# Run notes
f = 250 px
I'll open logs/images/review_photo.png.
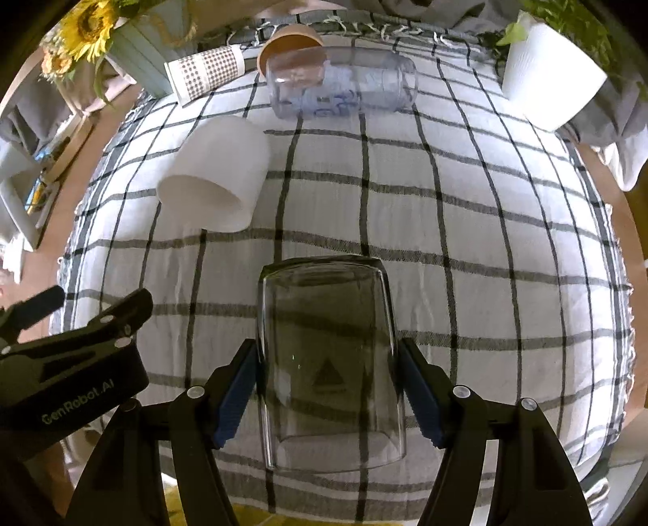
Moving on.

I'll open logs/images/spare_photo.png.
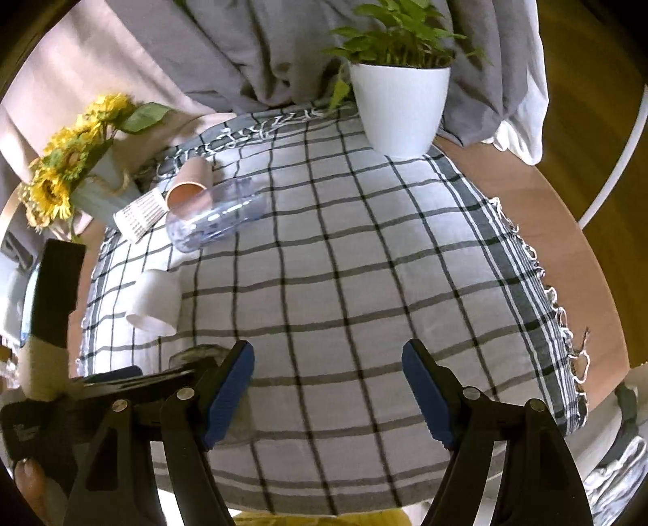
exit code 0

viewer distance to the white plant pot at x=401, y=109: 0.261 meters.
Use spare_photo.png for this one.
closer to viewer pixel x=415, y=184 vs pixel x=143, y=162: Pixel x=415, y=184.
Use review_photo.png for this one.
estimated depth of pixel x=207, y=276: 0.148 meters.
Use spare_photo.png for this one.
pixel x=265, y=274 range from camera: 0.266 meters.
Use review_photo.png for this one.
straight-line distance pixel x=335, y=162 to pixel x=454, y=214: 0.095 meters.
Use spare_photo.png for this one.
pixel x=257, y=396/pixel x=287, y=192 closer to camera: Pixel x=257, y=396.
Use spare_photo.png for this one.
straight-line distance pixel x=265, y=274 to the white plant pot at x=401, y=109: 0.268 meters.
